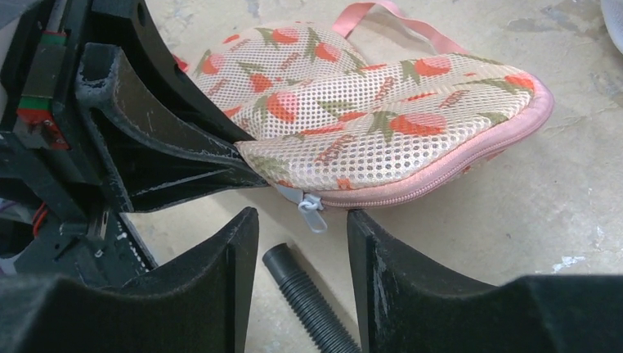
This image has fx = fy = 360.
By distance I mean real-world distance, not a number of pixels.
**Question:** How much is the distance from the spot at pixel (400, 5) to the spot at pixel (253, 178)?
**Answer:** From the spot at pixel (400, 5) to the spot at pixel (253, 178) it is 24.5 centimetres.

**Question:** Is the spot at pixel (253, 178) less than 10 centimetres away from where the picture was taken? Return a boolean.
**Answer:** False

**Question:** Give me the range from the camera to the spot at pixel (116, 199).
**Answer:** Looking through the camera, the spot at pixel (116, 199) is about 16.3 centimetres away.

**Question:** Judging by depth only, is the spot at pixel (391, 332) nearer to the viewer than the spot at pixel (499, 223)? Return a boolean.
**Answer:** True

